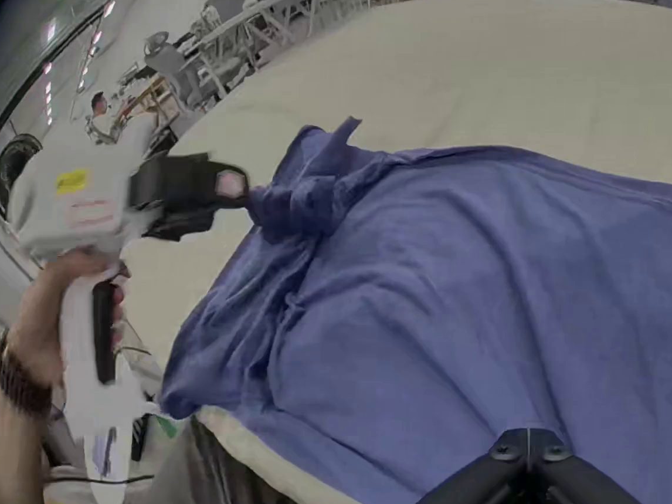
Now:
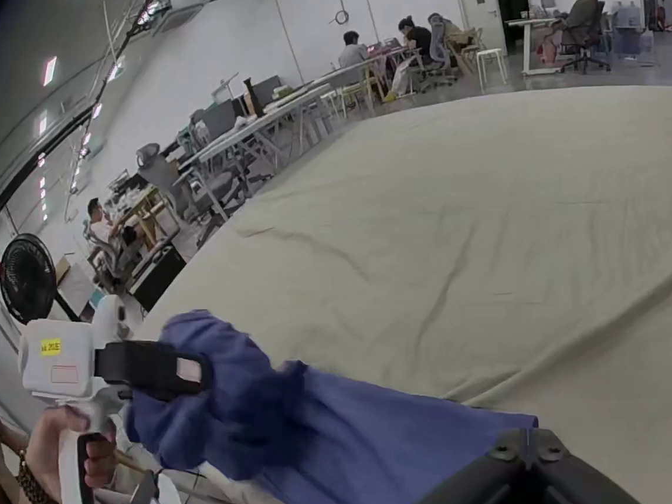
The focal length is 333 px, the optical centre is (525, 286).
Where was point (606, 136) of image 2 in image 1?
[635, 44]
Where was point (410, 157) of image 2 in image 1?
[420, 38]
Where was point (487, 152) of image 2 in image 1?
[502, 39]
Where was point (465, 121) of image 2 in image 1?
[488, 11]
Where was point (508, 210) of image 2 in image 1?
[509, 91]
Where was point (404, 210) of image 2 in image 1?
[399, 84]
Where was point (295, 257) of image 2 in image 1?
[280, 126]
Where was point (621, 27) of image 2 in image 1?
out of view
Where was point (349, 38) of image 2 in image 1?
out of view
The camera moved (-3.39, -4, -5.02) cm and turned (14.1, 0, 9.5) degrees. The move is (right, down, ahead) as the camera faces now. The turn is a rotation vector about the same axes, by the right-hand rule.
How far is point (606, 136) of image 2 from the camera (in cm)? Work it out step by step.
In image 1: (635, 44)
Lens distortion: too large to triangulate
Depth by eye ~ 74.8 cm
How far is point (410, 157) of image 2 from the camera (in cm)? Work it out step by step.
In image 1: (420, 38)
Lens distortion: too large to triangulate
Depth by eye ~ 83.4 cm
